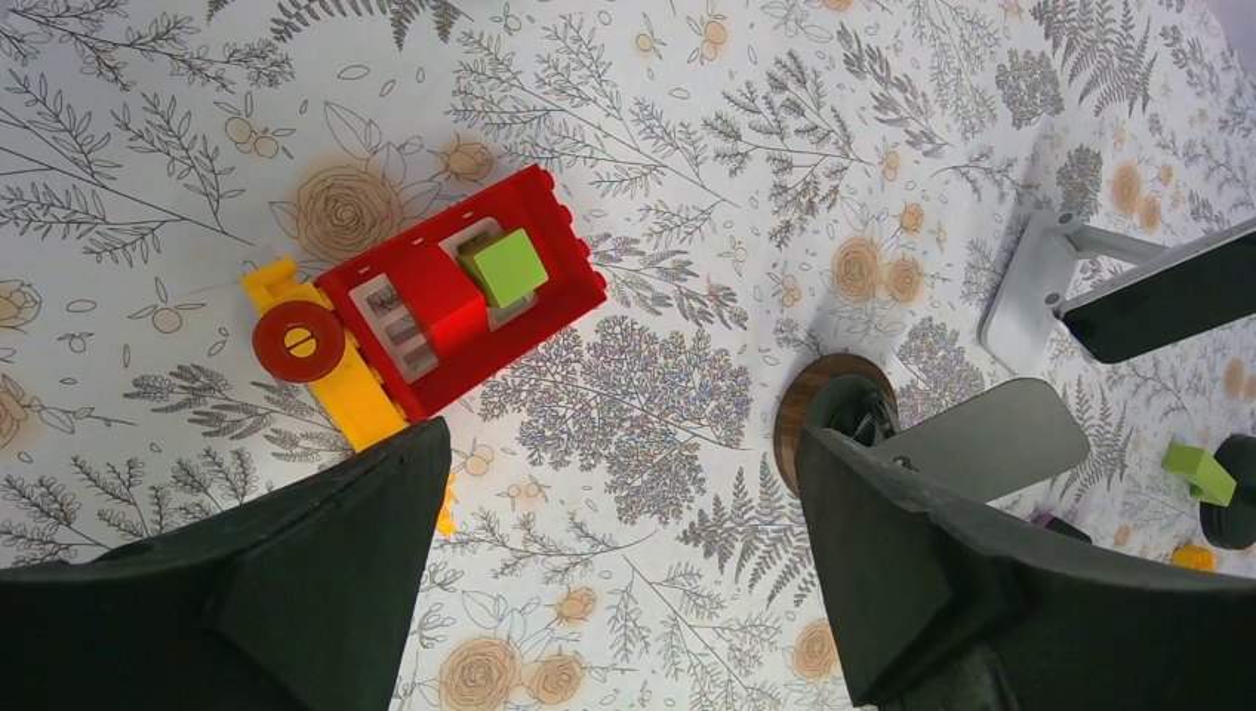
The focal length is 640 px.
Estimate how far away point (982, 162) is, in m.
0.42
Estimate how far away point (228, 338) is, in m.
0.25
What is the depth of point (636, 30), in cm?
30.6
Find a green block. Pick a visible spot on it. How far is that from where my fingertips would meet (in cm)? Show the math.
Where the fingertips would meet: at (621, 442), depth ≈ 14.9 cm
Green block: at (504, 265), depth ≈ 26.0 cm
Forward = object depth − fingertip depth = 26.0 − 14.9 = 11.1 cm
Right of the fingertips ≈ -5.0 cm
Down from the fingertips ≈ -5.8 cm
Straight-line distance = √(forward² + right² + down²) = √(11.1² + (-5.0)² + (-5.8)²) = 13.5 cm
